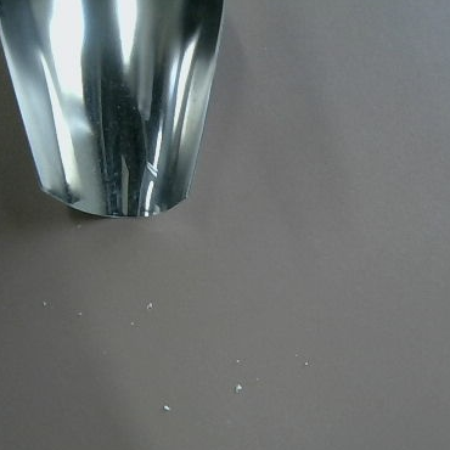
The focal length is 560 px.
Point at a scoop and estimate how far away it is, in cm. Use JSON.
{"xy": [113, 56], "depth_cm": 24.9}
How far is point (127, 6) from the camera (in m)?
0.24
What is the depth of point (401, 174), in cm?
28.9
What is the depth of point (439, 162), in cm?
28.9
